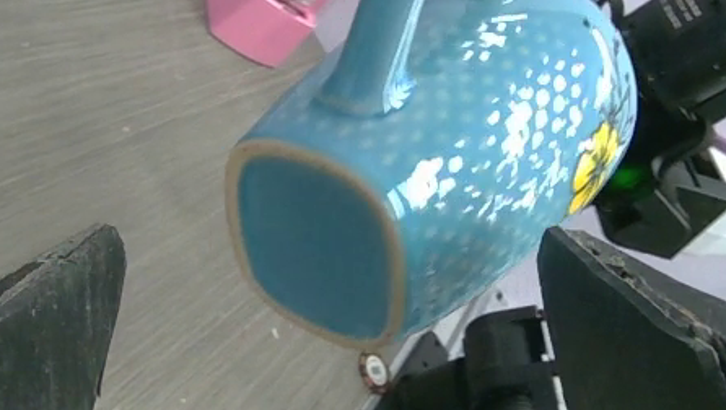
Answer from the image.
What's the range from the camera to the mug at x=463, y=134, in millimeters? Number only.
147

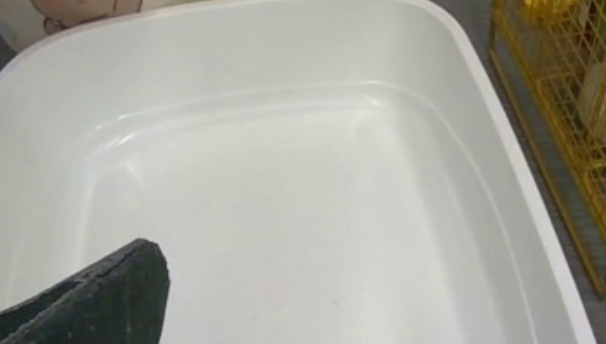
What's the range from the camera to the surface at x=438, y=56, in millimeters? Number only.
451

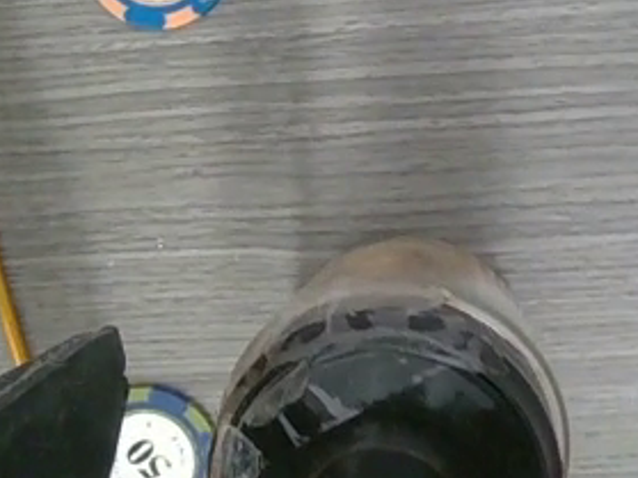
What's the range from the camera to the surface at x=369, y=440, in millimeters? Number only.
137

